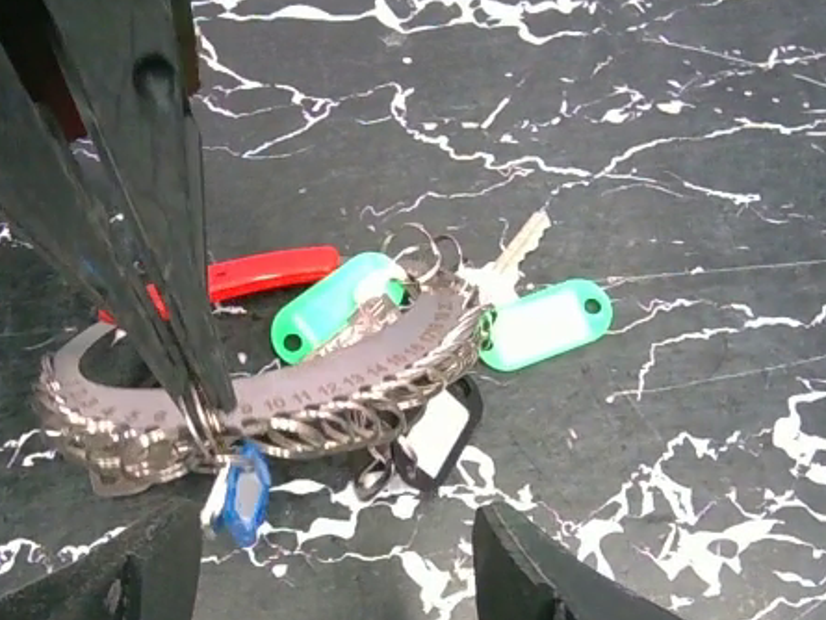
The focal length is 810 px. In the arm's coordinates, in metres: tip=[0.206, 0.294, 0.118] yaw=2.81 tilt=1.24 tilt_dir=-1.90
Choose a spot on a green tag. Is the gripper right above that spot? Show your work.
Green tag: pixel (555, 320)
Going straight down, the gripper lands at: (348, 601)
Gap right in the image: about 0.069 m
Gap up in the image: about 0.090 m
Image right, in the arm's axes = (cos(yaw), sin(yaw)) = (cos(2.81), sin(2.81)) = (-0.946, 0.326)
Image up, in the arm's axes = (-sin(yaw), cos(yaw)) = (-0.326, -0.946)
Move = gap right * image right + gap up * image up = 0.069 * (-0.946, 0.326) + 0.090 * (-0.326, -0.946) = (-0.095, -0.063) m
Target = tip + move = (0.206, 0.294) + (-0.095, -0.063) = (0.111, 0.231) m
Length of the move = sqrt((-0.095)^2 + (-0.063)^2) = 0.114 m
Lined up (within 0.02 m)? 0.114 >= 0.02, so no
